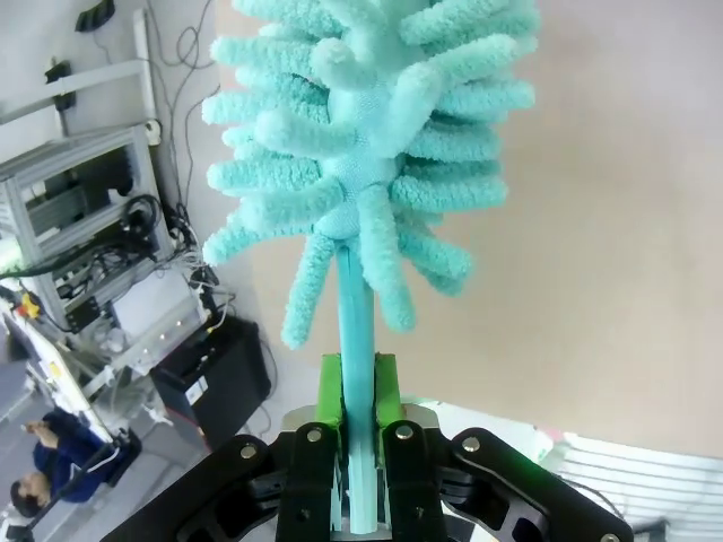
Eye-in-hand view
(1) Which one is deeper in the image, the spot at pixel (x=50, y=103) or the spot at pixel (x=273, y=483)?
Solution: The spot at pixel (x=50, y=103).
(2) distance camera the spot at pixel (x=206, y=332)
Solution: ~184.7 cm.
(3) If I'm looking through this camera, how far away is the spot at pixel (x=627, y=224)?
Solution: ~19.1 cm.
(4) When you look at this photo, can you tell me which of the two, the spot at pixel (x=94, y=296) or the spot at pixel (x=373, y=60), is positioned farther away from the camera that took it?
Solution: The spot at pixel (x=94, y=296).
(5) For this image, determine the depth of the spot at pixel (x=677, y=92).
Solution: ~14.4 cm.
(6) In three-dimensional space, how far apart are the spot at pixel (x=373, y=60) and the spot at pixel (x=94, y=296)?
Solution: ~174.1 cm.
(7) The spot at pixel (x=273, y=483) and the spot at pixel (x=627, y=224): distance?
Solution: ~21.0 cm.
